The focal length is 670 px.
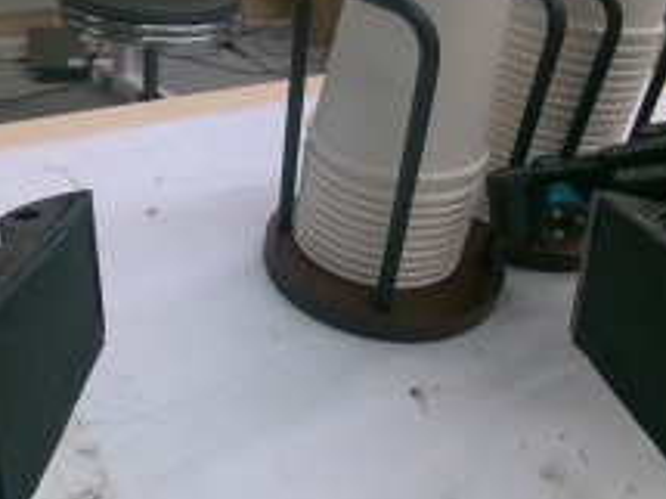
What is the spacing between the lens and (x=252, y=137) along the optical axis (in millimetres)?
406

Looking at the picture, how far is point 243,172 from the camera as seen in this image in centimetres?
36.8

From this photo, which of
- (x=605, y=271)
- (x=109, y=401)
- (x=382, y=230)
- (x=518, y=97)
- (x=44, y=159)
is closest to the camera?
(x=605, y=271)

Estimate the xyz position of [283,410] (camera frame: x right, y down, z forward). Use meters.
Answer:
(-0.017, 0.054, 0.227)

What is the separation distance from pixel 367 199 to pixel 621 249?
163mm

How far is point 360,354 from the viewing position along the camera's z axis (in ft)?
0.844

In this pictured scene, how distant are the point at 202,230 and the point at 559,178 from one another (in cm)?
15.6

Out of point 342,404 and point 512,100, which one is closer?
point 342,404

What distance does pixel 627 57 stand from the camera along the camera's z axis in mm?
280

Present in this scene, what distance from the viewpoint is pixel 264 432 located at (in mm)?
218

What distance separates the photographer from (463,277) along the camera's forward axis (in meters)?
0.293

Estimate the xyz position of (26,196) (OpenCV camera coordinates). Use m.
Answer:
(-0.149, -0.026, 0.314)

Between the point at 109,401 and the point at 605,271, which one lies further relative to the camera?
the point at 109,401

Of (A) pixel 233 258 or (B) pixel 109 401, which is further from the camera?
(A) pixel 233 258

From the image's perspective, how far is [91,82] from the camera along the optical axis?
203.2cm

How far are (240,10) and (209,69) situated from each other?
1.191m

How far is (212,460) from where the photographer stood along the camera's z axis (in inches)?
8.08

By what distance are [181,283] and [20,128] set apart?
0.210 m

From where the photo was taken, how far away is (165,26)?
1011mm

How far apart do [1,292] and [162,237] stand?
23.8 cm

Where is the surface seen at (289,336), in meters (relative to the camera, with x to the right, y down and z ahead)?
(-0.017, 0.033, 0.260)

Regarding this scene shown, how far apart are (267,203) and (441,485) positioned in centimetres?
17.6

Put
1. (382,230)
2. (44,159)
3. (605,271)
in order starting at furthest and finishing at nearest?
(44,159), (382,230), (605,271)
